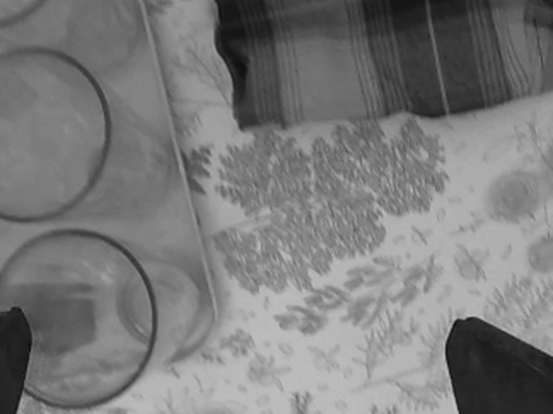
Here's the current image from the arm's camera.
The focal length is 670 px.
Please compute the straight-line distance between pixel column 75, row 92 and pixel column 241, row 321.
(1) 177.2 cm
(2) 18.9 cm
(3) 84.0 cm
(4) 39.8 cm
(2) 18.9 cm

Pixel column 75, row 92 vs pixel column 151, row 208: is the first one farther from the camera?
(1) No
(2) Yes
(1) No

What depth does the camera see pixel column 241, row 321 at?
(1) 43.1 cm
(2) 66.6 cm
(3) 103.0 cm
(1) 43.1 cm

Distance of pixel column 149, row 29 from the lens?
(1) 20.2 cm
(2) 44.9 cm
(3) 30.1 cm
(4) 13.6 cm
(2) 44.9 cm

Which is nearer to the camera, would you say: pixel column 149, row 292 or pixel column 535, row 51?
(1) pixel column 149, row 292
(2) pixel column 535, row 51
(1) pixel column 149, row 292

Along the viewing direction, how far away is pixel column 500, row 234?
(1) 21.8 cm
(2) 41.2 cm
(2) 41.2 cm

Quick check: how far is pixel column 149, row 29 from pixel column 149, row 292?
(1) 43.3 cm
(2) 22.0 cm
(2) 22.0 cm

